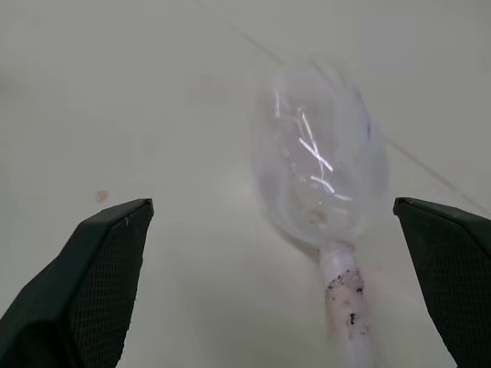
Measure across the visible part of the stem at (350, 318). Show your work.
True size ≈ 1.5 cm
Opposite edges: (327, 323), (367, 316)
Apparent size = √((367 - 327)² + (323 - 316)²) = 41 px
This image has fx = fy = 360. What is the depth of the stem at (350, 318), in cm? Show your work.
Depth = focal length · true size / apparent size = 360 · 1.5 / 41 = 13.2 cm
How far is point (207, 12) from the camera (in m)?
0.312
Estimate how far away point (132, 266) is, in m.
0.086
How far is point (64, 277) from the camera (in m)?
0.062
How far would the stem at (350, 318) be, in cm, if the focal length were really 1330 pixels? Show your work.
Depth = focal length · true size / apparent size = 1330 · 1.5 / 41 = 48.7 cm
